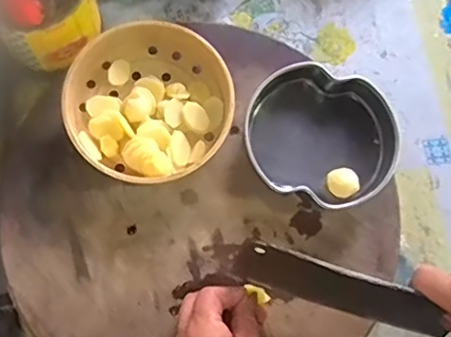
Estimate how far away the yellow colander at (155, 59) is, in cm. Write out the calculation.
Edges: (60, 102), (236, 102)
Physical size ≈ 17.2 cm
Apparent size = 236 - 60 = 176 px
Focal length ≈ 550 px
Distance = focal length · physical size / apparent size = 550 · 17.2 / 176 = 53.8 cm
